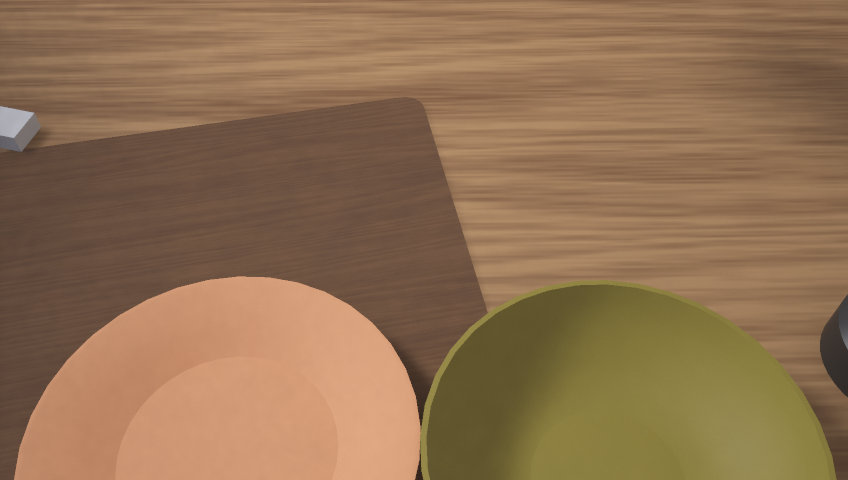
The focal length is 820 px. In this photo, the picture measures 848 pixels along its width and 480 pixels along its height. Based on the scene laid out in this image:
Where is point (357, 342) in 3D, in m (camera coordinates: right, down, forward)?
(-0.037, 0.057, 0.457)

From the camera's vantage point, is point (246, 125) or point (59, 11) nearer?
point (246, 125)

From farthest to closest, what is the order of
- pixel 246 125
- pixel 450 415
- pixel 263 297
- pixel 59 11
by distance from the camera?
pixel 59 11 → pixel 246 125 → pixel 263 297 → pixel 450 415

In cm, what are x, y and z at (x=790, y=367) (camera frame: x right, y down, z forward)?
(21.0, 7.3, 47.0)

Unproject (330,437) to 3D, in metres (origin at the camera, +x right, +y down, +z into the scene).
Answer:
(-0.050, 0.105, 0.436)

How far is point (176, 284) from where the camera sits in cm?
50.2

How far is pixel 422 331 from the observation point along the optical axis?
482mm

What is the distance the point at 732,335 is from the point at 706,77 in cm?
26.8

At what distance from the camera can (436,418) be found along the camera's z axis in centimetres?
40.5

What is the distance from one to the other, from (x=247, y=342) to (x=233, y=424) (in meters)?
0.049

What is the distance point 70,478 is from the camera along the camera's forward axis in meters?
0.413

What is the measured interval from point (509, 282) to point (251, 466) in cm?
18.7

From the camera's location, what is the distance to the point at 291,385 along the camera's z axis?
1.493 ft

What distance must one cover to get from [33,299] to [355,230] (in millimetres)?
199

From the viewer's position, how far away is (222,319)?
472 millimetres

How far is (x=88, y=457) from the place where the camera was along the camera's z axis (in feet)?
1.387

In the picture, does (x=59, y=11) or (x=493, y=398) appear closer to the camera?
(x=493, y=398)

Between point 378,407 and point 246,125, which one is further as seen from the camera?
point 246,125

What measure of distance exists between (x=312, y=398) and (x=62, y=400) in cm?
13.1

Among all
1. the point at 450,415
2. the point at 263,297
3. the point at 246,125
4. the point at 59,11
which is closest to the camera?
the point at 450,415

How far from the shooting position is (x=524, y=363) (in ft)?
1.472

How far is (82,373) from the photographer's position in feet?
1.453

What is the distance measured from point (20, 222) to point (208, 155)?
127mm
